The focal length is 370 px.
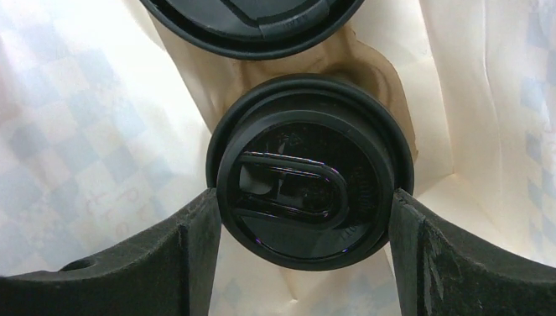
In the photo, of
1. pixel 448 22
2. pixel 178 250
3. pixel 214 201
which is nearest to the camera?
pixel 178 250

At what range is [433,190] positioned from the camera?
26.5 cm

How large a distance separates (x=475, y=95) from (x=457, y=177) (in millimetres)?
64

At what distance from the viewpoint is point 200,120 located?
0.822 ft

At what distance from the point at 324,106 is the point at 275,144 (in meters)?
0.02

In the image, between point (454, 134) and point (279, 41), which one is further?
point (454, 134)

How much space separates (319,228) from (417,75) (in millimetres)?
152

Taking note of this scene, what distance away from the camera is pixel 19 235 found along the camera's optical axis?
277 millimetres

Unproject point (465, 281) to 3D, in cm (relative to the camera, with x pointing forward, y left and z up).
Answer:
(7.0, -3.8, -2.5)

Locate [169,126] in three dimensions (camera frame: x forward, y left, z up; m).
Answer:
(0.255, 0.073, 0.021)

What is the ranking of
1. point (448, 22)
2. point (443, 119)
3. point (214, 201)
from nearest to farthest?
point (214, 201) → point (448, 22) → point (443, 119)

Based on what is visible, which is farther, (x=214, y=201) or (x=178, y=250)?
(x=214, y=201)

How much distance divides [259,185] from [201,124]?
4.75 inches

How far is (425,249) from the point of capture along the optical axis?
9.5 cm

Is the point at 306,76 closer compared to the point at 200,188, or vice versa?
the point at 306,76

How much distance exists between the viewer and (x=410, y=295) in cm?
10.8

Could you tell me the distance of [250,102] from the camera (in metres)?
0.14

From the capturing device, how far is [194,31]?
14.4cm

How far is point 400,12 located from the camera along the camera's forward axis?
231mm

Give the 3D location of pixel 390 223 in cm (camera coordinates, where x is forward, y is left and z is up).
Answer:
(13.7, -4.3, -2.5)

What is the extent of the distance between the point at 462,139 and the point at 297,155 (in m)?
0.18

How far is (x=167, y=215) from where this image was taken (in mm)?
275

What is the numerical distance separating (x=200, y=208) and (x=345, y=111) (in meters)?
0.06
